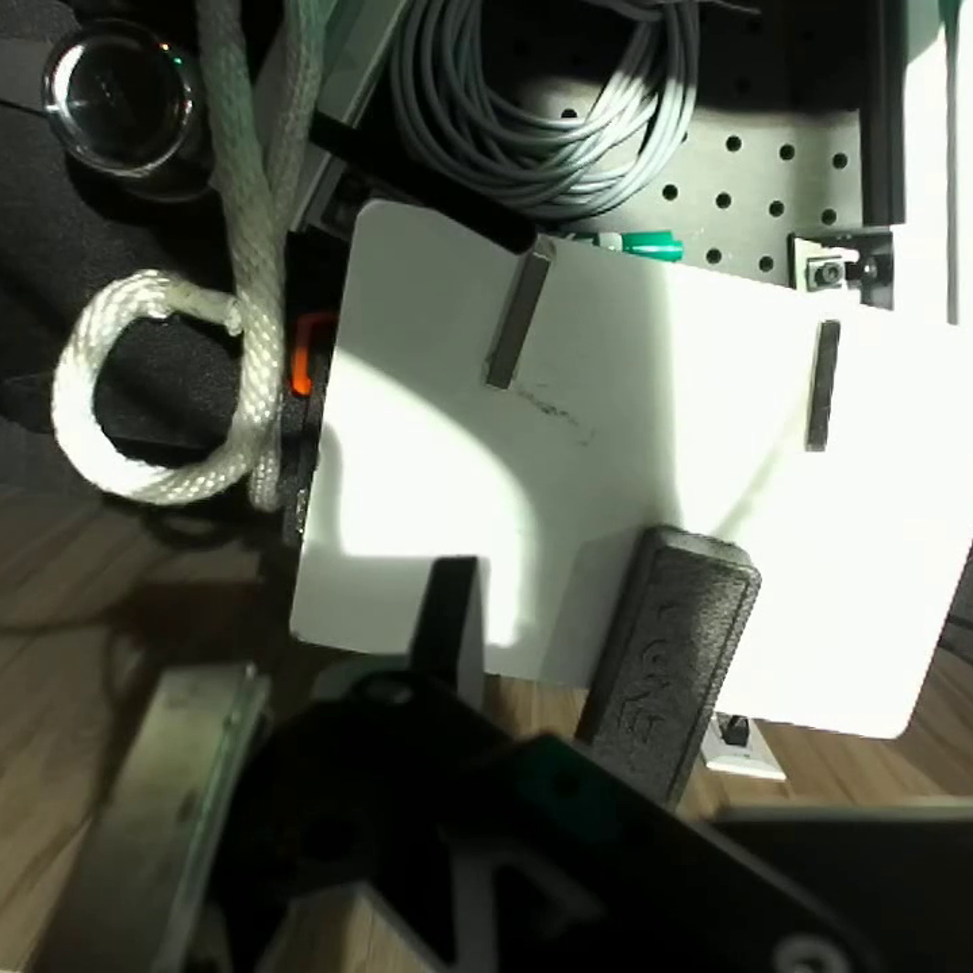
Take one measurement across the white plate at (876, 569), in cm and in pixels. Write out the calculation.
Real size ≈ 30.2 cm
Opposite edges: (325, 417), (970, 544)
Apparent size = sqrt((970 - 325)^2 + (544 - 417)^2) = 657 px
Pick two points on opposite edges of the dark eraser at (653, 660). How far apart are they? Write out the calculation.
Real size ≈ 5.5 cm
Opposite edges: (605, 644), (721, 683)
Apparent size = sqrt((721 - 605)^2 + (683 - 644)^2) = 122 px
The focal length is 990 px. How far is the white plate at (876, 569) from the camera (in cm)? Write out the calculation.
Depth = focal length * real size / apparent size = 990 * 30.2 / 657 = 45.5 cm
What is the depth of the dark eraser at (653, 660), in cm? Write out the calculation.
Depth = focal length * real size / apparent size = 990 * 5.5 / 122 = 44.6 cm
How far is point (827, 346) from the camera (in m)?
0.432
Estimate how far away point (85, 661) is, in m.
0.961
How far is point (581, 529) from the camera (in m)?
0.448
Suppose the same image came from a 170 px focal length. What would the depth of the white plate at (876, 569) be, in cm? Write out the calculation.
Depth = focal length * real size / apparent size = 170 * 30.2 / 657 = 7.8 cm
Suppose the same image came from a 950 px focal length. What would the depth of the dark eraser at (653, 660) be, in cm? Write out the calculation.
Depth = focal length * real size / apparent size = 950 * 5.5 / 122 = 42.8 cm
